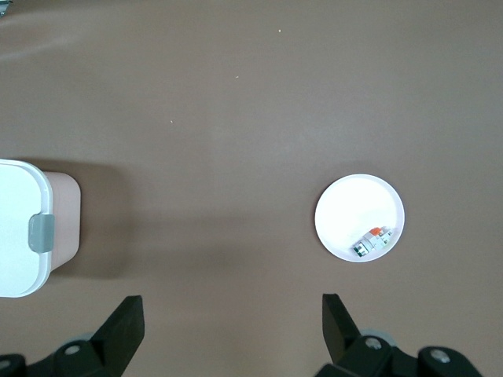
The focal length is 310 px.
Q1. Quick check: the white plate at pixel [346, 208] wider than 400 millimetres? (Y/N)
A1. N

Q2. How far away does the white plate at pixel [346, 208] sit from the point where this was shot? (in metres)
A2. 0.640 metres

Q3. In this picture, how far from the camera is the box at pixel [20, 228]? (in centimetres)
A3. 50.9 centimetres

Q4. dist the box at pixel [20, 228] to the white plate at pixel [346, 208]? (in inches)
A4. 23.7 inches

